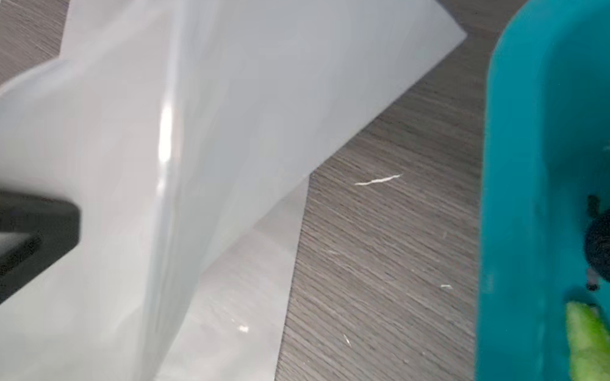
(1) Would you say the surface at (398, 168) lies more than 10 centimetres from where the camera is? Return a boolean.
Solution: True
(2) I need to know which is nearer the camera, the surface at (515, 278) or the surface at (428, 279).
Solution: surface at (515, 278)
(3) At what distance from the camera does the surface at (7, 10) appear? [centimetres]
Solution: 36.6
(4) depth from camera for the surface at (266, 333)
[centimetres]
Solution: 25.6
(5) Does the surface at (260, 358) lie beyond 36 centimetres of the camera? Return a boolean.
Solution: False
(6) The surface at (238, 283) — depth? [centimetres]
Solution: 26.5
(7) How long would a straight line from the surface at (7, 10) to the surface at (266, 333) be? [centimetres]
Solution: 40.4
